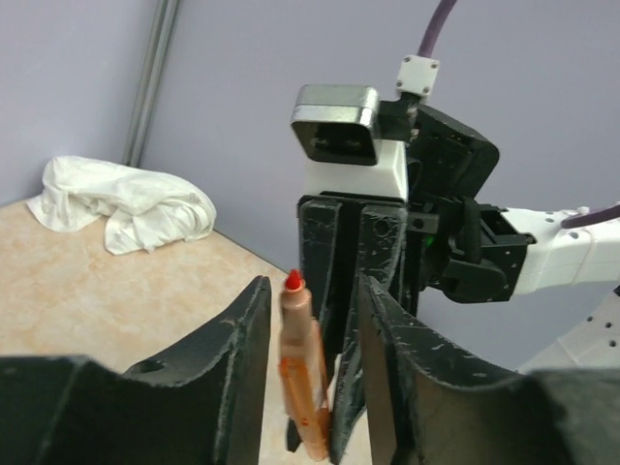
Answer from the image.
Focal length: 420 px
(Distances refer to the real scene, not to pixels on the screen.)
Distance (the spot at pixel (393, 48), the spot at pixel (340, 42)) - 91 mm
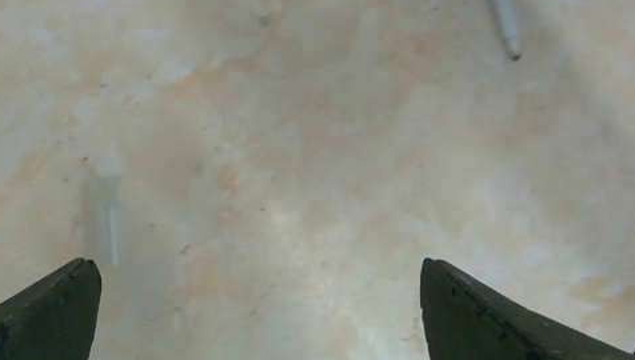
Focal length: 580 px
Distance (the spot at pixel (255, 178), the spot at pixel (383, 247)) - 74 mm
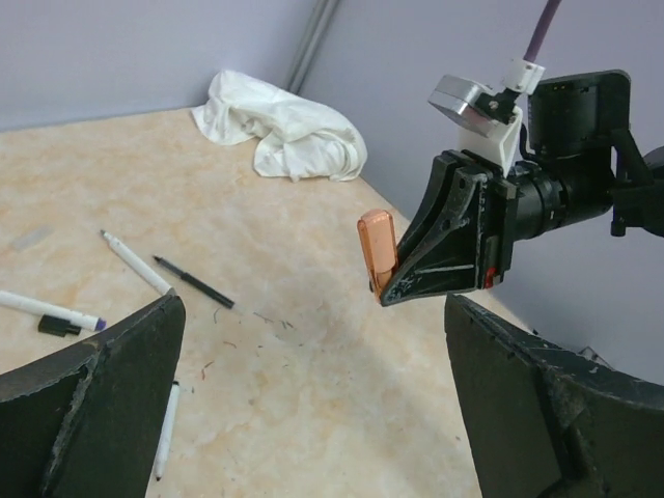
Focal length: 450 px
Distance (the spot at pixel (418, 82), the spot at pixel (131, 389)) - 776 mm
